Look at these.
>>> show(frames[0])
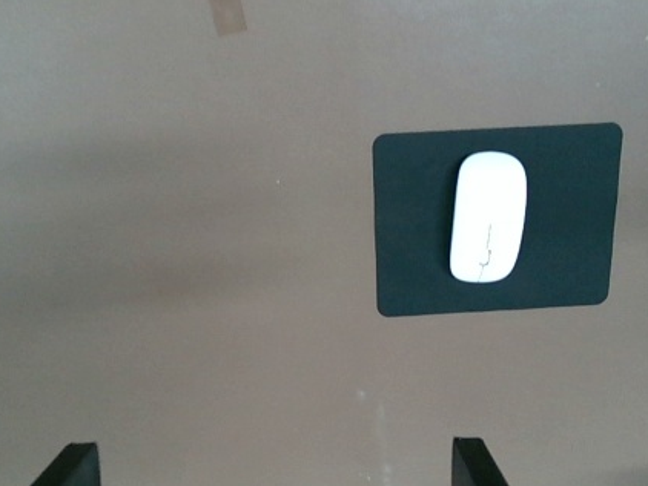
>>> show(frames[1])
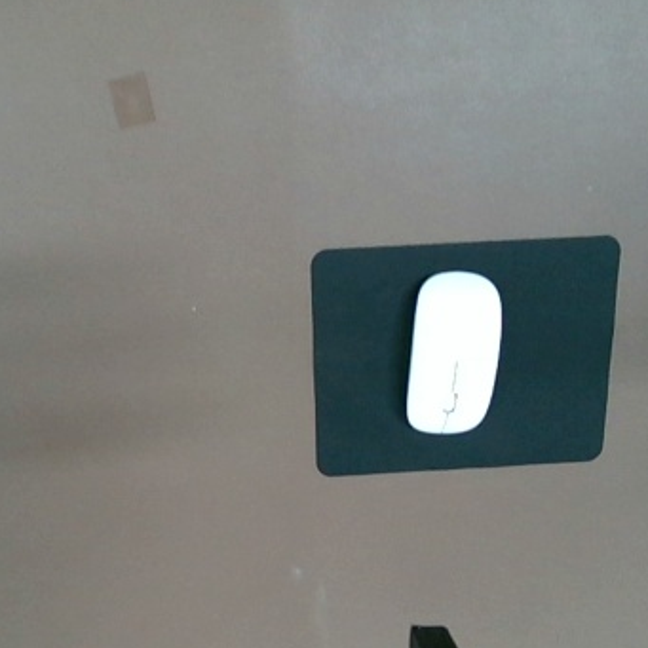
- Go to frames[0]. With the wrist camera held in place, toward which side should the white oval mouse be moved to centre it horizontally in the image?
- Left
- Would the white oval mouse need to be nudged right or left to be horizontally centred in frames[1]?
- Left
